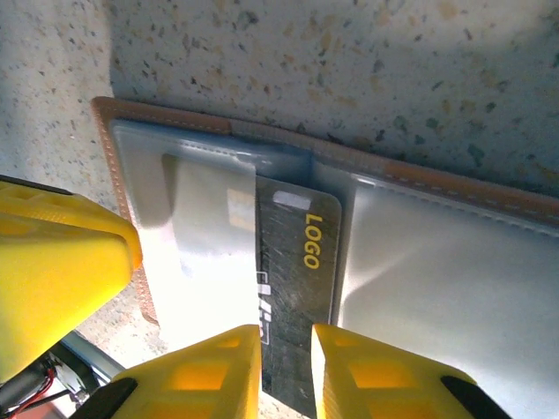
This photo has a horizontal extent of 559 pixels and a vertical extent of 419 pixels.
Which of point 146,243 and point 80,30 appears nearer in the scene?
point 80,30

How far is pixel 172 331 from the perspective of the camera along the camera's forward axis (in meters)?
0.159

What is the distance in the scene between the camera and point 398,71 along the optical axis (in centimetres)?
6.6

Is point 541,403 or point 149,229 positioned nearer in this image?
point 541,403

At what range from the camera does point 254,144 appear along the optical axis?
0.086m

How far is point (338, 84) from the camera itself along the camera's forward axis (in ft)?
0.240

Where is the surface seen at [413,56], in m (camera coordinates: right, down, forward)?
(0.025, -0.028, 0.063)

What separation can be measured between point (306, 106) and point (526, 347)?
70mm

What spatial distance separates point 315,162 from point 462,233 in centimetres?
3.4

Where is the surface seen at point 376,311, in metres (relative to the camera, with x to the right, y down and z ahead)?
(0.025, 0.026, 0.088)

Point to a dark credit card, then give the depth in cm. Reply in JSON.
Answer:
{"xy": [295, 263], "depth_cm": 9.1}

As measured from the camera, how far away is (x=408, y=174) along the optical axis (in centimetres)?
7.0

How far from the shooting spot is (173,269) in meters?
0.132

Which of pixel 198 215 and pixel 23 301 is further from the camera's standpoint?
pixel 198 215

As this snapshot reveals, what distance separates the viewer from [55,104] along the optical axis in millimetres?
142

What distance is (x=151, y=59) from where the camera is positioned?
0.329 ft

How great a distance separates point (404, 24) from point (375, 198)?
3.3 centimetres

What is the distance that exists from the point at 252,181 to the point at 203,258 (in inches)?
1.68
